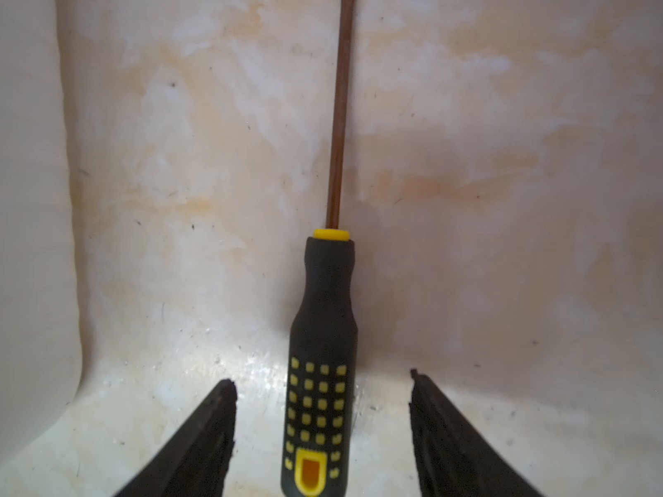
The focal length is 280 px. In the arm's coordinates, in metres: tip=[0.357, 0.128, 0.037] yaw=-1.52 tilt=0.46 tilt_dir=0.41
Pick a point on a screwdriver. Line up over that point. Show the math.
Screwdriver: pixel (322, 354)
Going straight down, the gripper lands at: (318, 405)
Offset right in the picture ≈ 0.002 m
Offset up in the picture ≈ 0.018 m
Picture right, in the arm's axes = (cos(yaw), sin(yaw)) = (cos(-1.52), sin(-1.52)) = (0.051, -0.999)
Picture up, in the arm's axes = (-sin(yaw), cos(yaw)) = (0.999, 0.051)
Move = offset right × picture right + offset up × picture up = 0.002 × (0.051, -0.999) + 0.018 × (0.999, 0.051) = (0.018, -0.001) m
Goal = tip + move = (0.357, 0.128) + (0.018, -0.001) = (0.375, 0.127) m
Distance to move = √(0.018² + (-0.001)²) = 0.018 m
Already lined up (within 0.02 m)? 0.018 < 0.02, so yes
